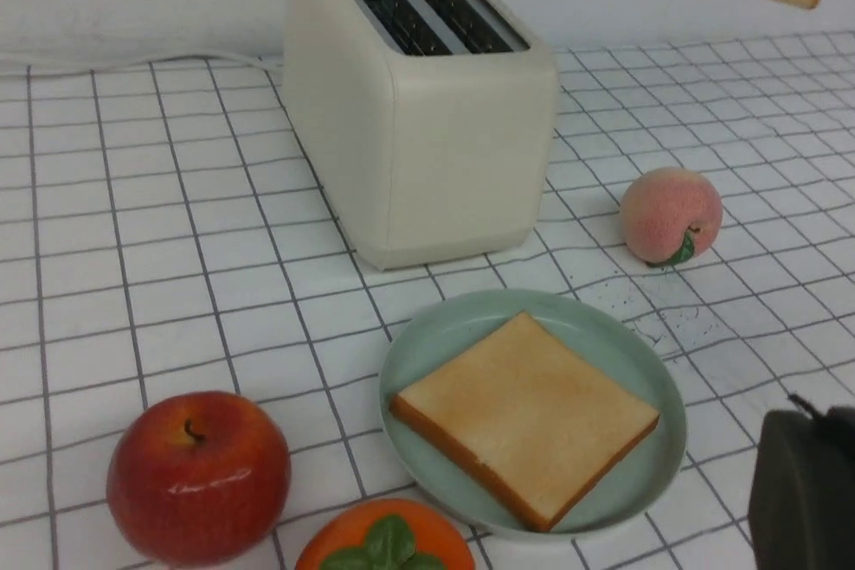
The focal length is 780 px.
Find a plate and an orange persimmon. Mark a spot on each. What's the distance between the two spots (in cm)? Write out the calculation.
Plate: pixel (463, 317), depth ~ 51.8 cm
Orange persimmon: pixel (397, 515), depth ~ 34.8 cm
Offset across the image ~ 7.9 cm
Depth offset = 51.8 - 34.8 = 17.0 cm
Total distance = sqrt(offset across the image**2 + depth offset**2) = sqrt(7.9**2 + 17.0**2) = 18.7 cm
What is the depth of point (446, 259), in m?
0.552
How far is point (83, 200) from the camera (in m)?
0.554
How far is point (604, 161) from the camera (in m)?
0.731
